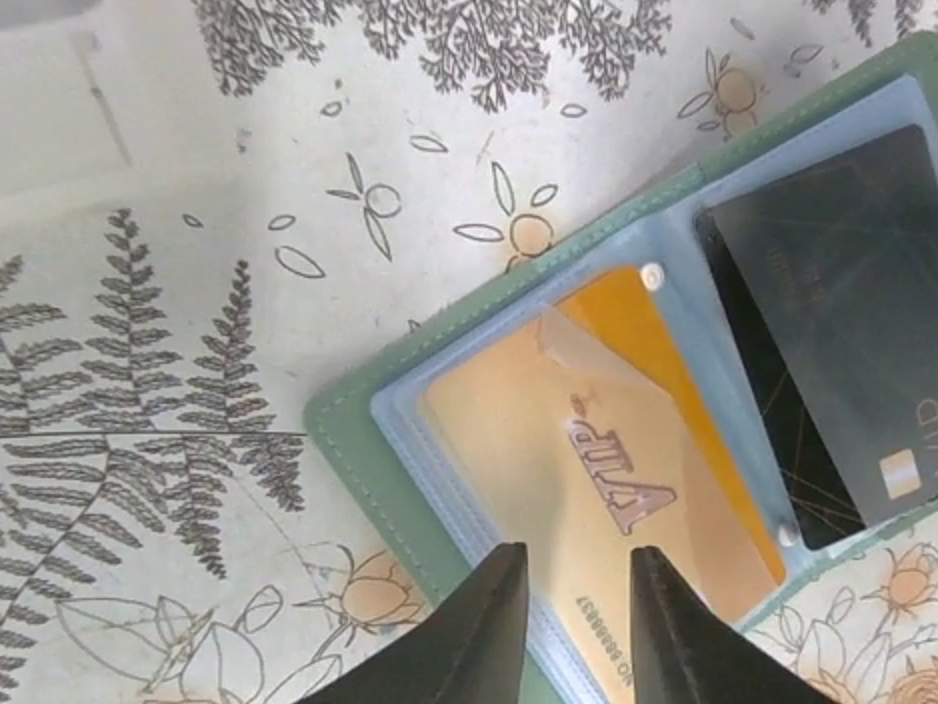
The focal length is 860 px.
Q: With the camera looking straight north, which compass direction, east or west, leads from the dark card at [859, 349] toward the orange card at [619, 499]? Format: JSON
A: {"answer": "west"}
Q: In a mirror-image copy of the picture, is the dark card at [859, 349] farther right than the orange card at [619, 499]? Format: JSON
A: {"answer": "no"}
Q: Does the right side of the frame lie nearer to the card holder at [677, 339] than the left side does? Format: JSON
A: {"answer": "yes"}
